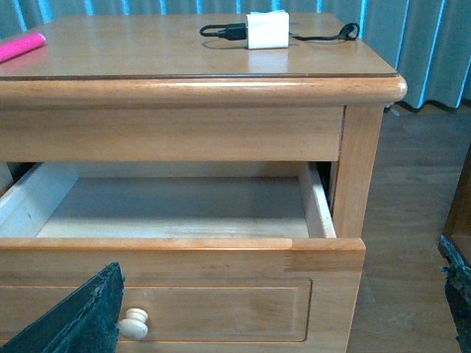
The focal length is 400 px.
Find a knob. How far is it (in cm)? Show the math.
Pixel: (133, 328)
Edge pixels: (133, 308), (133, 339)
Span in pixels = 339 − 308 = 31 px
Physical span ≈ 2.4 cm
Depth = focal length × physical span / span in pixels = 400 × 2.4 / 31 = 31.0 cm
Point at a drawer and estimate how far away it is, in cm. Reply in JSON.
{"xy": [240, 274], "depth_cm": 31.5}
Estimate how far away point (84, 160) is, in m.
0.412
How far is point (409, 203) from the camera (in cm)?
105.0
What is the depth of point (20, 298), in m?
0.338
